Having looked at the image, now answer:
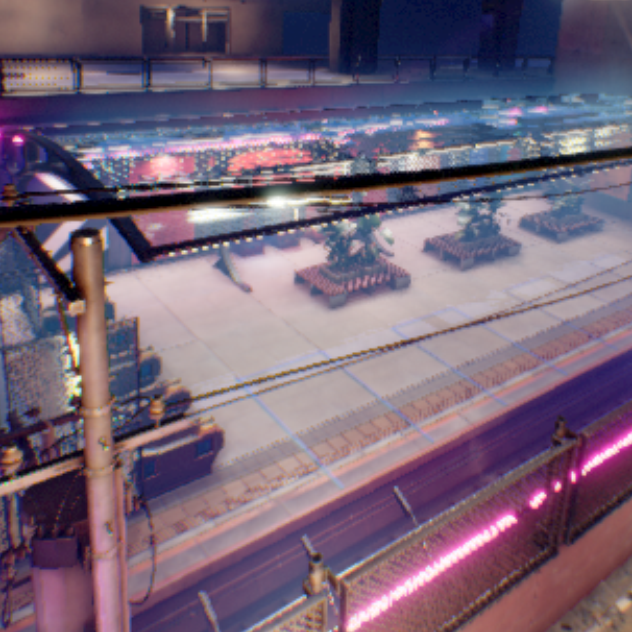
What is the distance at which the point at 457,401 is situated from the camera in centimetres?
2066

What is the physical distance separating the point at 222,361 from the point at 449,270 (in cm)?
1157

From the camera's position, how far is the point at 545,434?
2152 cm

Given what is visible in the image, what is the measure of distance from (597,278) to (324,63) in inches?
1135

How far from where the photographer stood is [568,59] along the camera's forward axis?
3659 cm

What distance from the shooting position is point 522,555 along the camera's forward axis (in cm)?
588

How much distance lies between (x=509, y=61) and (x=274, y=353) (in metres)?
36.0

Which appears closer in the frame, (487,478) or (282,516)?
(282,516)

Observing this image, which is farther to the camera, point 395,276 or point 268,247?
point 268,247

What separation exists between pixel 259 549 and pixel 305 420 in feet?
13.4

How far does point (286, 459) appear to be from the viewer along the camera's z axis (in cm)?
1846

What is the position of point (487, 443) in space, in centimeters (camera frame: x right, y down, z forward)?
(510, 359, 2006)

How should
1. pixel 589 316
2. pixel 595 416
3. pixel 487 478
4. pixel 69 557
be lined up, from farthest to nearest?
pixel 589 316 > pixel 595 416 > pixel 487 478 > pixel 69 557

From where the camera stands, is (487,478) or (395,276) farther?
(395,276)

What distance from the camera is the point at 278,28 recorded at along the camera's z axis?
1923 inches

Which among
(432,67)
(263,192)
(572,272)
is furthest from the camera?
(432,67)

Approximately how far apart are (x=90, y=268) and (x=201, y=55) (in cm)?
4596

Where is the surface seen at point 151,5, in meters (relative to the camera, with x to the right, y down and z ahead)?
(-10.99, -20.86, 43.50)

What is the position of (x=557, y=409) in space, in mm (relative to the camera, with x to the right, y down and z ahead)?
(7896, 2947, 21673)

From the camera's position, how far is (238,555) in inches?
638

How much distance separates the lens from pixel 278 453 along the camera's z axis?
61.3 feet

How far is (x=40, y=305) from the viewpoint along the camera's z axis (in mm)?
22932

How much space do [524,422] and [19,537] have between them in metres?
13.4
